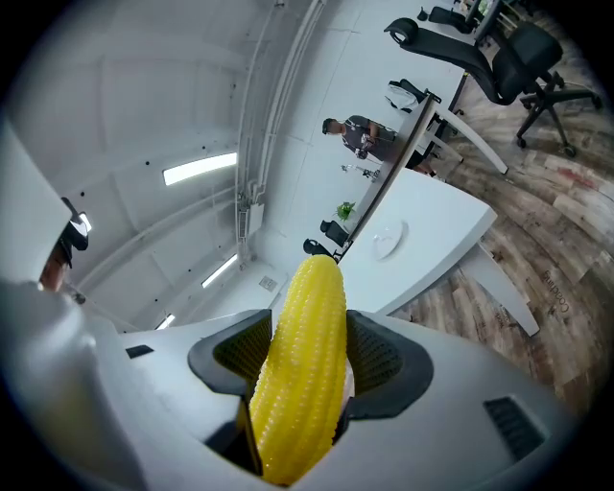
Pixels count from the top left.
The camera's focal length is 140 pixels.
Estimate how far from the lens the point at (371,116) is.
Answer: ~1.997m.
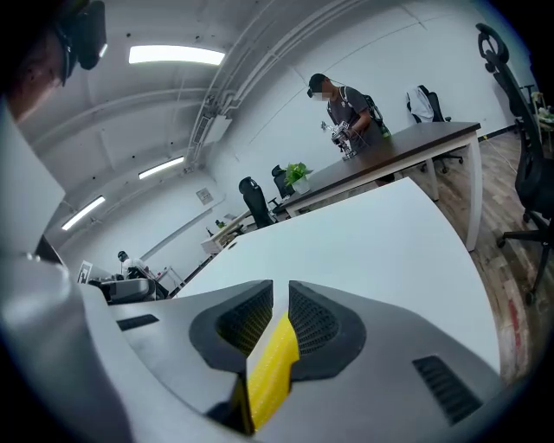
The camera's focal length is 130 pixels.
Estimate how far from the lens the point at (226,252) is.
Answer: ~0.683m.
